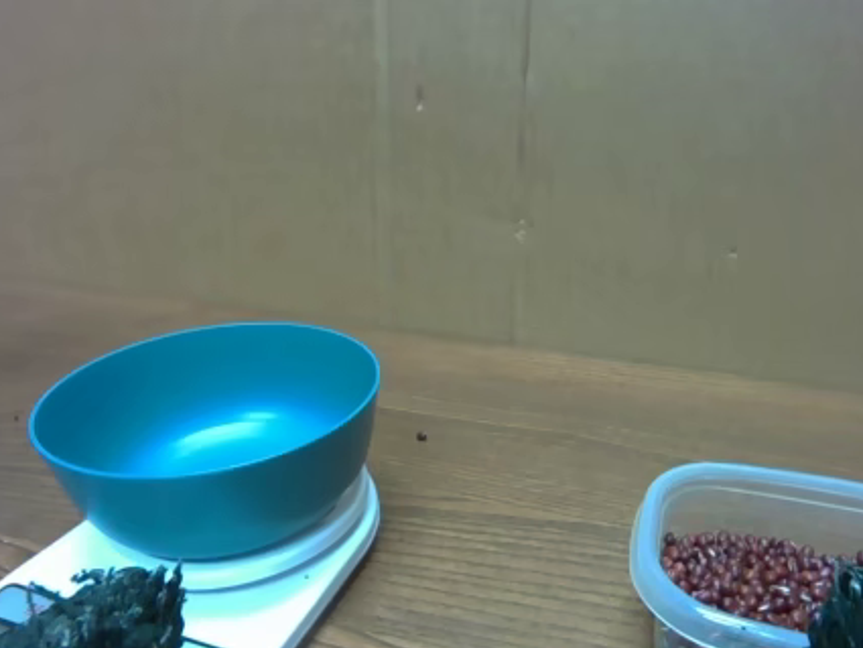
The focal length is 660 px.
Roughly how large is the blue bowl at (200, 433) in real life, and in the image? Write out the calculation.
Real size ≈ 14.9 cm
Opposite edges: (31, 440), (368, 440)
Apparent size = 368 − 31 = 337 px
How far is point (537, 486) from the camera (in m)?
0.439
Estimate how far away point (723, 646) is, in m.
0.241
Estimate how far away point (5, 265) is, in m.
0.805
